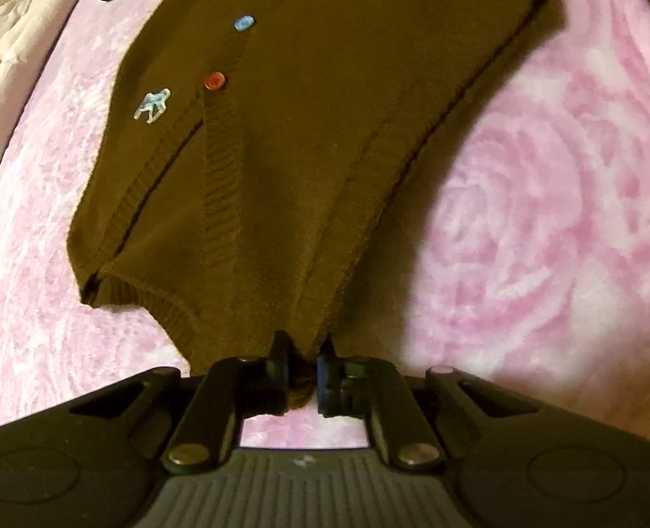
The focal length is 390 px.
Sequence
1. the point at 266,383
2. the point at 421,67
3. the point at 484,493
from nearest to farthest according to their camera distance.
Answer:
the point at 484,493 < the point at 266,383 < the point at 421,67

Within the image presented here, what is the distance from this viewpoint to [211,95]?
265 mm

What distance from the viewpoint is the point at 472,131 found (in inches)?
7.00

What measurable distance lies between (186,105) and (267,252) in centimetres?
17.0

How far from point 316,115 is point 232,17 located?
0.174 meters

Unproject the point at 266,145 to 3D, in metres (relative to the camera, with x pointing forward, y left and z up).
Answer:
(0.221, 0.034, 0.070)

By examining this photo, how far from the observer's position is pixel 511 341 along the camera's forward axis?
15.0 centimetres

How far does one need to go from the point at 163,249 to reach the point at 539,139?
231 millimetres

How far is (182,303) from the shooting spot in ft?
0.678

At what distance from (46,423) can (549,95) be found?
9.24 inches

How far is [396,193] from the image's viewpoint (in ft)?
0.580

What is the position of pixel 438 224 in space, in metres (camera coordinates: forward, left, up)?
(0.176, -0.053, 0.018)

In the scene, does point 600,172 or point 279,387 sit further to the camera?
point 600,172

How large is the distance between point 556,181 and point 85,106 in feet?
1.834

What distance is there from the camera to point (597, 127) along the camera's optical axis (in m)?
0.148

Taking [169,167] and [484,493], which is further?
[169,167]

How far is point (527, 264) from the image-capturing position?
154mm

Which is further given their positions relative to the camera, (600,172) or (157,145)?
(157,145)

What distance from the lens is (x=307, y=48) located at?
0.761ft

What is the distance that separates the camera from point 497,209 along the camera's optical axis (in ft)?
0.542

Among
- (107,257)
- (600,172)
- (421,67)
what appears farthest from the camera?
(107,257)

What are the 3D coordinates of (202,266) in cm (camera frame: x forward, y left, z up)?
(21.2, 7.0, -0.1)

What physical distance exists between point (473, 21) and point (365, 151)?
10.7cm
